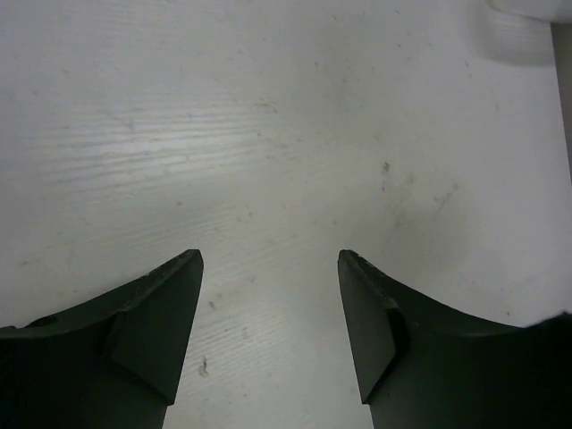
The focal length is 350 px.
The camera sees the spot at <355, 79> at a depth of 0.269 m.
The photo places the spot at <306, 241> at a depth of 0.240 m.
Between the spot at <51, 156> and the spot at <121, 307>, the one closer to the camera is the spot at <121, 307>.
